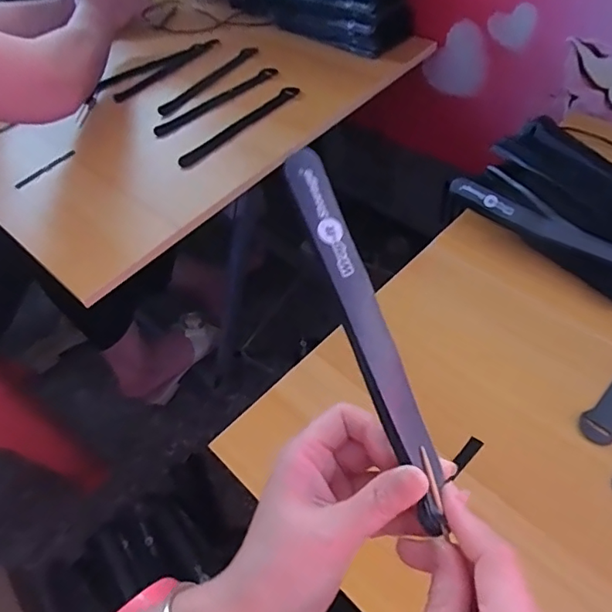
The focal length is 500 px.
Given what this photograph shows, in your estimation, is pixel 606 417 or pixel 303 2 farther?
pixel 303 2

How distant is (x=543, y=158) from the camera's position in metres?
0.561

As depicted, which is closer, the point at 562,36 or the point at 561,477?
the point at 561,477

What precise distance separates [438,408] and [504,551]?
0.200m

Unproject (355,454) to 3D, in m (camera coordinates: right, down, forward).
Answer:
(0.027, 0.081, 0.276)

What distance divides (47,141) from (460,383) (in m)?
0.611

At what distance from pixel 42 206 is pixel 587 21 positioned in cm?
74.7

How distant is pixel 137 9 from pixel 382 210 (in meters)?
0.654

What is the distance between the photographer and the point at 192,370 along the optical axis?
993 mm

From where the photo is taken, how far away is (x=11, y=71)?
0.720 metres

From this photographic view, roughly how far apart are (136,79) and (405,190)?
1.965 feet

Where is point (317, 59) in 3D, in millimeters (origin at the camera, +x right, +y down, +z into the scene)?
(18, -386, 789)

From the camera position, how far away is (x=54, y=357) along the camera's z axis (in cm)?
115.5

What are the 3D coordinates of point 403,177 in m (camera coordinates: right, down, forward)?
(0.215, -0.283, 1.111)

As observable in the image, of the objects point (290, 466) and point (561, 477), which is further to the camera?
point (561, 477)

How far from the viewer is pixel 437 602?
220 mm

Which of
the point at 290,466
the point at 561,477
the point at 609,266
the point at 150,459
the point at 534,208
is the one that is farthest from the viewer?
the point at 150,459

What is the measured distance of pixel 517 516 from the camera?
14.14 inches

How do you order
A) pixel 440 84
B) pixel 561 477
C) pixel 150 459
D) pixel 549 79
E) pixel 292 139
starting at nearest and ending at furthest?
1. pixel 561 477
2. pixel 292 139
3. pixel 549 79
4. pixel 440 84
5. pixel 150 459

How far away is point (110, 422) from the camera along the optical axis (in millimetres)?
1063

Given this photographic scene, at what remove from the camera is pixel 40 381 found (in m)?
1.127

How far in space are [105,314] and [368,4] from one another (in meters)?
0.713

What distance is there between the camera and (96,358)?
1.078 m
